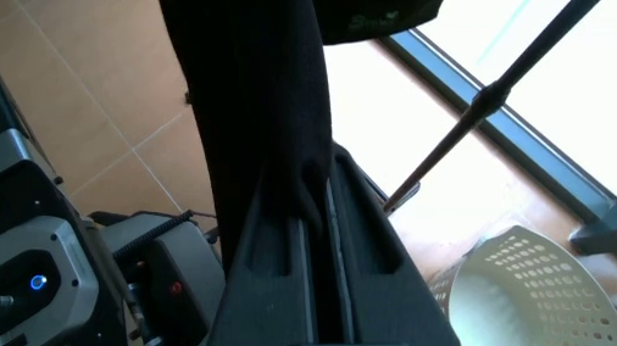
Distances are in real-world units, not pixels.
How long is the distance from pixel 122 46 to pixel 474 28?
1.230 metres

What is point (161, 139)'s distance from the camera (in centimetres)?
125.7

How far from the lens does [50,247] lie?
0.419m

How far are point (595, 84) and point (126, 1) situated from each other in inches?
62.02

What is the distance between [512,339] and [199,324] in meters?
0.861

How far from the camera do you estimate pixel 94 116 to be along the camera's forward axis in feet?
4.140

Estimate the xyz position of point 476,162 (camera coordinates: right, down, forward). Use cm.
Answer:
(54.9, -3.3, 135.9)

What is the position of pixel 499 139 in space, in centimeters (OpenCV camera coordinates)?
(63.7, -11.2, 138.5)

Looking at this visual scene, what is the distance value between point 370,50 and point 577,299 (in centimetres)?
94.5

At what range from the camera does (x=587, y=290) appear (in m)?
0.993

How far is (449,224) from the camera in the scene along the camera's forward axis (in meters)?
1.284

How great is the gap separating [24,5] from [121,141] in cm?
70.2

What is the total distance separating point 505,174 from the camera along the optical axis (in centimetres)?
135.5

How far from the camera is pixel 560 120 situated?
53.09 inches

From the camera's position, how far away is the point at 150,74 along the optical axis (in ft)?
4.336

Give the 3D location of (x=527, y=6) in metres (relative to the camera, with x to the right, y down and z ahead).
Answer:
(0.648, -0.496, 1.223)

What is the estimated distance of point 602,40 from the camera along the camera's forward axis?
113.2 cm

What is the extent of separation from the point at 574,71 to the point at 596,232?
1.584ft
